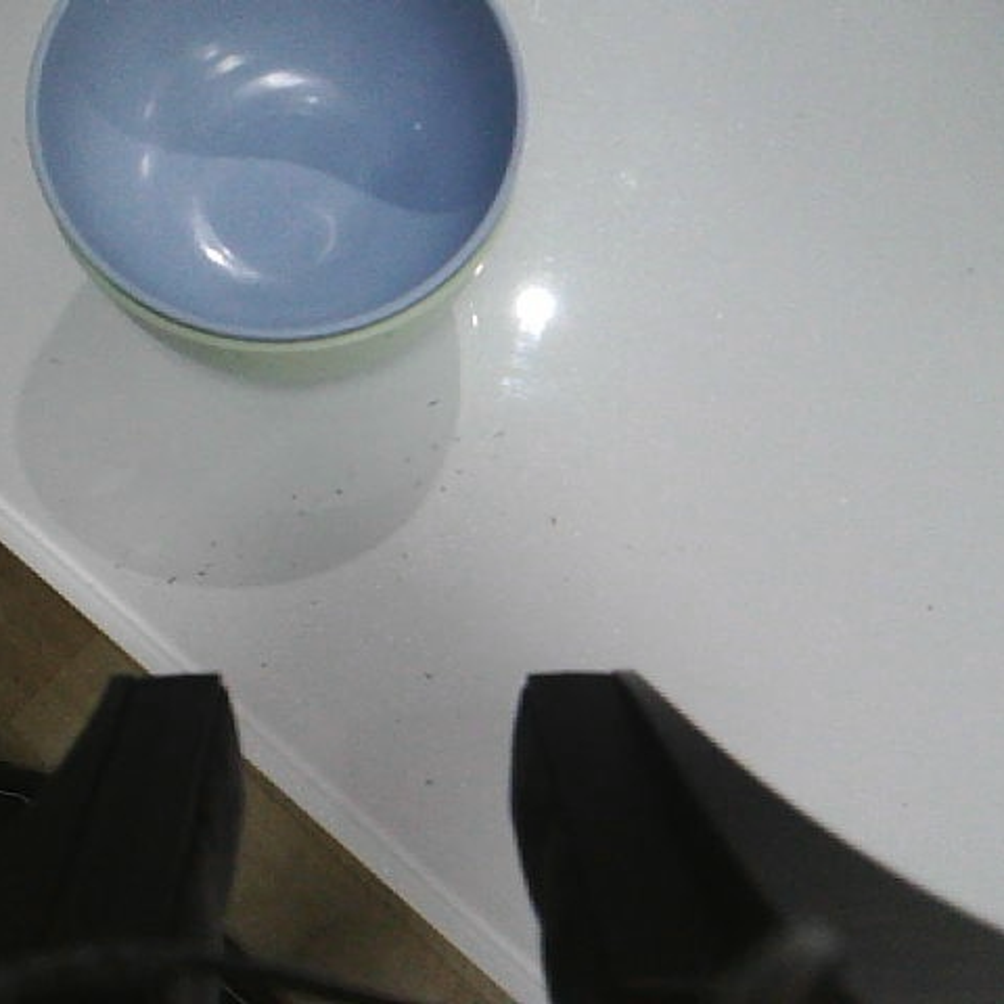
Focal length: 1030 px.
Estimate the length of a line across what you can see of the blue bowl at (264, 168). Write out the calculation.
Physical span ≈ 12.9 cm
Opposite edges: (36, 171), (511, 171)
Span in the image = 511 - 36 = 475 px
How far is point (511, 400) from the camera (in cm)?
33.2
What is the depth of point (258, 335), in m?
0.269
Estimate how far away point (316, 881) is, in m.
0.965
